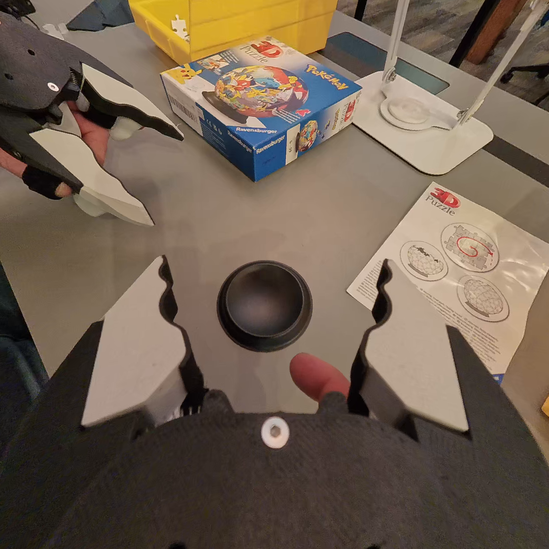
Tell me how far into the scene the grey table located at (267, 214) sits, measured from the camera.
About 0.272 m from the camera.
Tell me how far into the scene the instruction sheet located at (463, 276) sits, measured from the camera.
About 0.245 m from the camera.
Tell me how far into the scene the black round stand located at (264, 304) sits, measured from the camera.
About 0.211 m from the camera.
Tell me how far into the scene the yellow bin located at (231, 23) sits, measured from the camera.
About 0.322 m from the camera.
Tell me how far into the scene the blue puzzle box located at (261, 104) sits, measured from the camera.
About 0.283 m from the camera.
